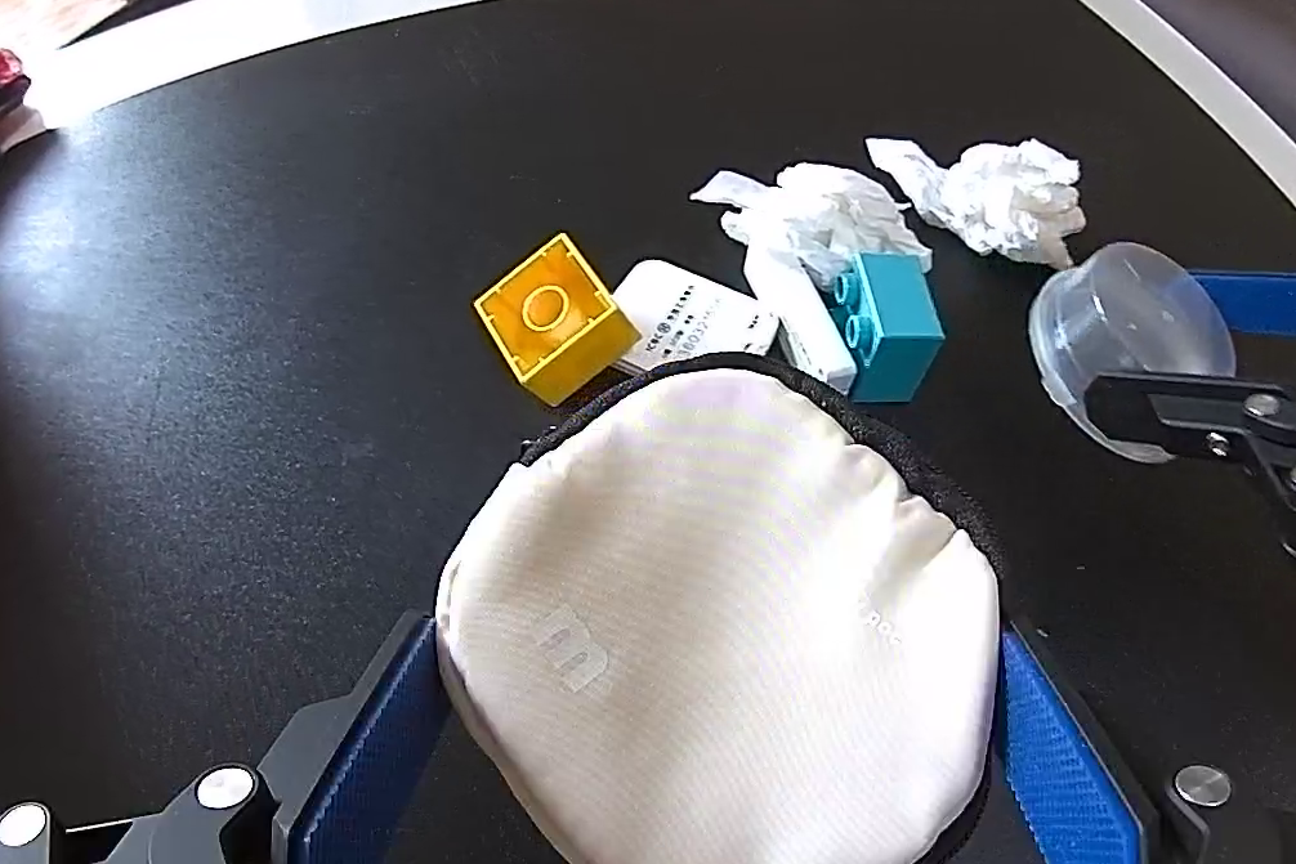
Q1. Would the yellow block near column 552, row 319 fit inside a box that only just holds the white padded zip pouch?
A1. Yes.

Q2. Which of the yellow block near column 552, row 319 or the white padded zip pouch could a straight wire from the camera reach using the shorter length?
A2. The white padded zip pouch.

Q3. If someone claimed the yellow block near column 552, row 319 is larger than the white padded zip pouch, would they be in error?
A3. Yes.

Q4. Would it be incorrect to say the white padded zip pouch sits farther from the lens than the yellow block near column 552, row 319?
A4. Yes.

